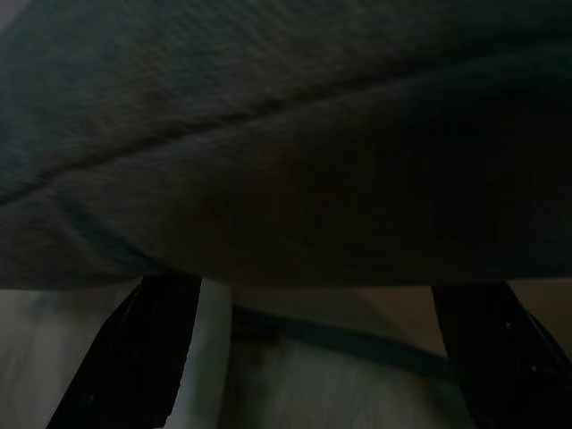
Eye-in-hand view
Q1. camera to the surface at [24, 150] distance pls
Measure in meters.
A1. around 0.071 m

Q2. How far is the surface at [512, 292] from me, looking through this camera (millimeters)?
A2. around 76 mm

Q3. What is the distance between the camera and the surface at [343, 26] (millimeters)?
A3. around 60 mm

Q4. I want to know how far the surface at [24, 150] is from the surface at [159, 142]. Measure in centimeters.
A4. around 3.2 cm

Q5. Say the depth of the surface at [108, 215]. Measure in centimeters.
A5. around 6.9 cm

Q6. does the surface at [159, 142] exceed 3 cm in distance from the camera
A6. yes

